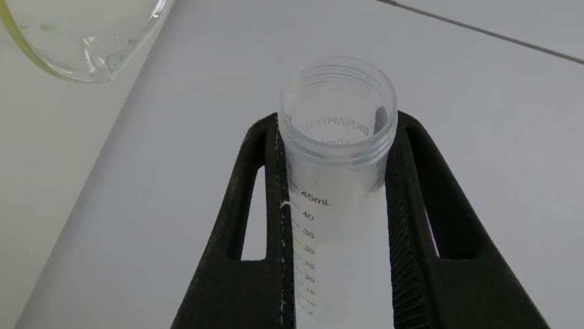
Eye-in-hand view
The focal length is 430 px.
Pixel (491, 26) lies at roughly 411 mm from the camera.
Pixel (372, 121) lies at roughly 162 mm from the camera.
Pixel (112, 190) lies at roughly 354 mm from the camera.
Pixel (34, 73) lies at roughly 241 mm from the camera.
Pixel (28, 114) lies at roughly 250 mm from the camera.
